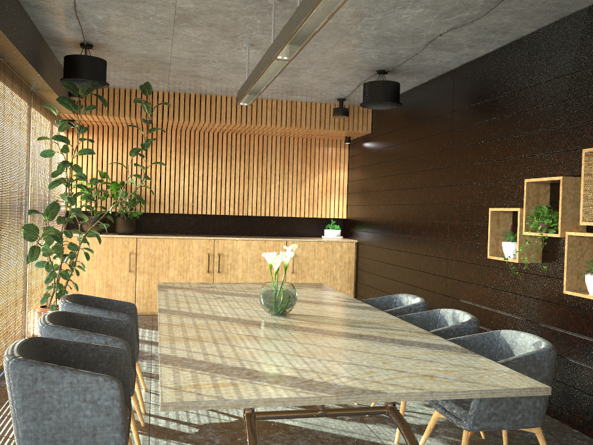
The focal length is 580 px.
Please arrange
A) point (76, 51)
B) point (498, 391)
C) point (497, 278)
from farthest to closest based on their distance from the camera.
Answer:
1. point (76, 51)
2. point (497, 278)
3. point (498, 391)

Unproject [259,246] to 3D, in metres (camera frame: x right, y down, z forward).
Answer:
(-0.61, 0.41, 9.71)

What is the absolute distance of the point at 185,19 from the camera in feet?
17.8

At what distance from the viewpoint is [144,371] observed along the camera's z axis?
6.06 m

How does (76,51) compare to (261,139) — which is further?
(261,139)

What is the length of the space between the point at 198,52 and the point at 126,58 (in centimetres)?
96

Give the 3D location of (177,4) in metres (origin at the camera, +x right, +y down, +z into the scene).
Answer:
(-1.04, -1.90, 5.03)

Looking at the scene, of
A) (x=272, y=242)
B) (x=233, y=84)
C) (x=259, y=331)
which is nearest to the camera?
(x=259, y=331)

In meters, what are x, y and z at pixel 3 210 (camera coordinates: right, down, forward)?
(-2.88, -0.12, 5.64)

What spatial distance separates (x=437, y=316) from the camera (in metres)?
5.06

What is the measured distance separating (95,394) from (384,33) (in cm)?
428

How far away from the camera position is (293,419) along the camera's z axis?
483 centimetres

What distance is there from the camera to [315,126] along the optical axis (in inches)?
369

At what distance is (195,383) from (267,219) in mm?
7952

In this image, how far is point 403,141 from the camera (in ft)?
27.3

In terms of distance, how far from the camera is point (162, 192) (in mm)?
9895

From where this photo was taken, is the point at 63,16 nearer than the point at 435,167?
Yes

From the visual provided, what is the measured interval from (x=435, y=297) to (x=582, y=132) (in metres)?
3.01

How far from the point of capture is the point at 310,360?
123 inches

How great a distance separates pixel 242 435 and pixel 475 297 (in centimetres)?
316

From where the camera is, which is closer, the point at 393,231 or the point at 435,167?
the point at 435,167

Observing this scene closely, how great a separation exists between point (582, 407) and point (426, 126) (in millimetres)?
4017

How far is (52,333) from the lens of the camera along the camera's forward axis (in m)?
3.81
